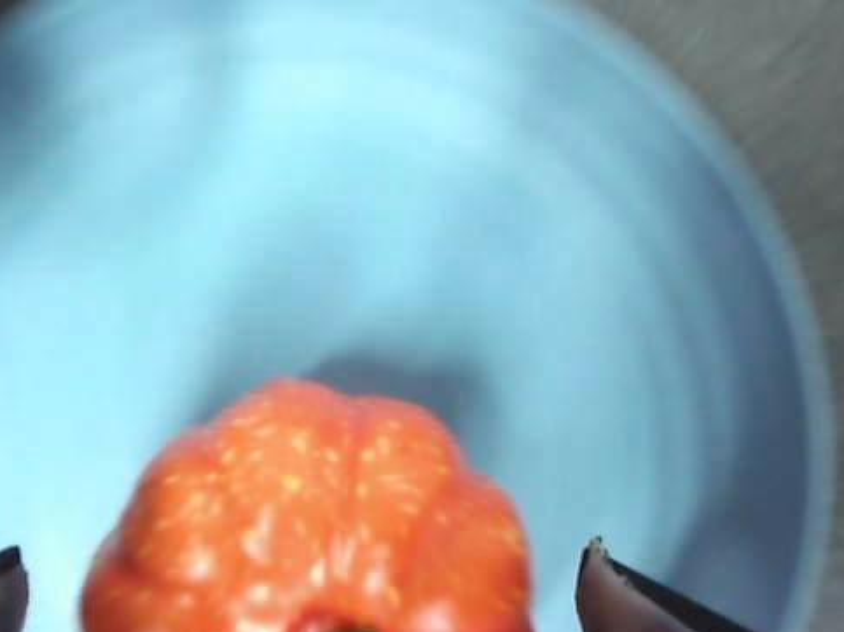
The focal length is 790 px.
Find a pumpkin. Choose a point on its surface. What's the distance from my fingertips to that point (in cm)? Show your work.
Where the fingertips would meet: pixel (305, 568), depth ≈ 13.4 cm
Pumpkin: pixel (308, 594), depth ≈ 11.8 cm
Ahead = object depth - fingertip depth = 11.8 - 13.4 = -1.6 cm
Right of the fingertips ≈ 0.1 cm
Down from the fingertips ≈ 0.1 cm
Distance = √(ahead² + right² + down²) = √((-1.6)² + 0.1² + 0.1²) = 1.6 cm
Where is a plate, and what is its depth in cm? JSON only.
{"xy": [259, 226], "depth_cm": 17.6}
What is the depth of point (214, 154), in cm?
17.3
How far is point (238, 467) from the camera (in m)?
0.123
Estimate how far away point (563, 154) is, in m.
0.164
